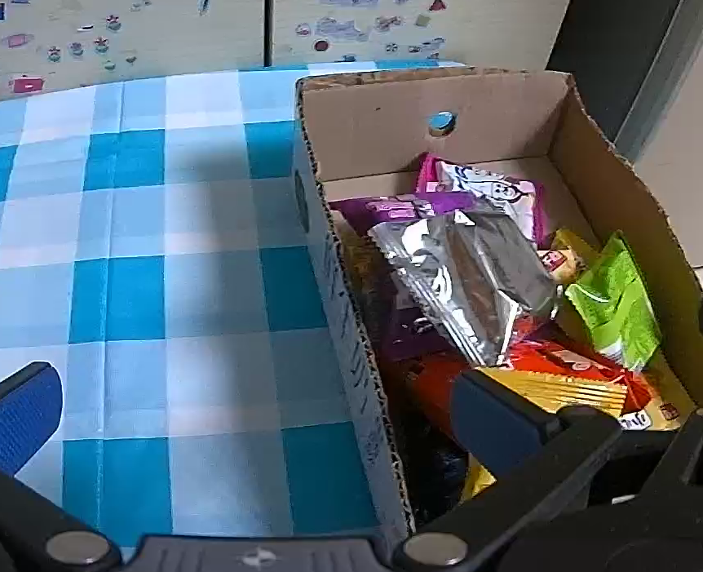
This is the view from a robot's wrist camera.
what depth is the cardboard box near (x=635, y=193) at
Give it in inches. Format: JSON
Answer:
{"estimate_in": 13.1}
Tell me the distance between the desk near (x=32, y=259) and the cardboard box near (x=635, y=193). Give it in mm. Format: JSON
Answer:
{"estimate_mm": 364}
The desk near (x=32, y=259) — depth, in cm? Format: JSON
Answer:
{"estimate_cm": 32.6}
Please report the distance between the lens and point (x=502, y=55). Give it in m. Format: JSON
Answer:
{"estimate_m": 0.494}
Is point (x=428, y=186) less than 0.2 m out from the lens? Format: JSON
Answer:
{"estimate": false}
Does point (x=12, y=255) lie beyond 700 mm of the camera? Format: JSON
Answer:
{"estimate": false}
